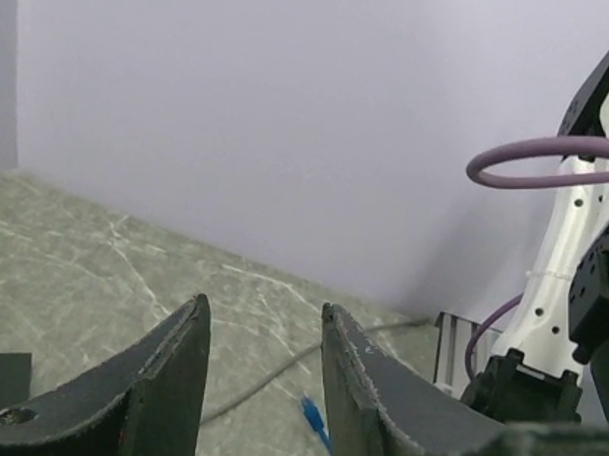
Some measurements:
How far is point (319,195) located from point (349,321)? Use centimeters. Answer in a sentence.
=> The straight-line distance between point (319,195) and point (349,321) is 67.0 centimeters.
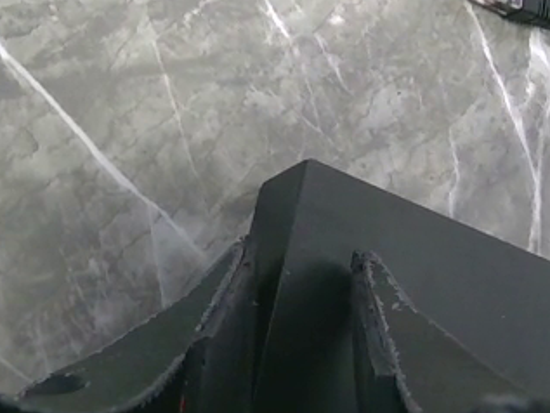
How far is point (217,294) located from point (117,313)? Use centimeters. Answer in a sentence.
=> The straight-line distance between point (217,294) and point (117,313) is 4.8 centimeters.
